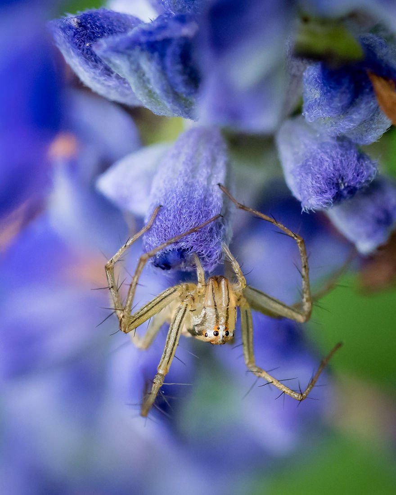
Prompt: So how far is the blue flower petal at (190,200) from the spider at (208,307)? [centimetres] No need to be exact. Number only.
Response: 1

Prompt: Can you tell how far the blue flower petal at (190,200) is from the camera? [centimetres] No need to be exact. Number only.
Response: 4

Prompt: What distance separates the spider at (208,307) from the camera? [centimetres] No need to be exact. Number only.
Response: 5

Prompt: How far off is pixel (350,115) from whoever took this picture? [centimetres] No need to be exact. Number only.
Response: 4

